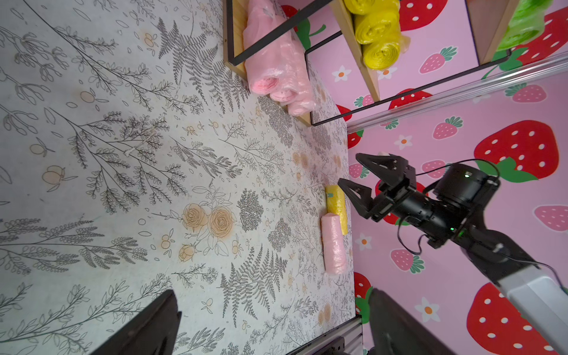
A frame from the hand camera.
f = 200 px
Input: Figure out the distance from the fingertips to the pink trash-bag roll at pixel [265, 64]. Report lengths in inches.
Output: approx 11.7 in
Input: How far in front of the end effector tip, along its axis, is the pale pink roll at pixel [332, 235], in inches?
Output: I'd say 12.7 in.
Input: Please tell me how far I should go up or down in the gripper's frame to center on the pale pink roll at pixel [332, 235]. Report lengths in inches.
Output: It's 9.5 in down.
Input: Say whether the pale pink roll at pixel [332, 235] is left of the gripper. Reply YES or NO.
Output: NO.
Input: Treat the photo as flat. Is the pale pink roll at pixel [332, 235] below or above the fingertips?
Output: The pale pink roll at pixel [332, 235] appears above the fingertips in the photo.
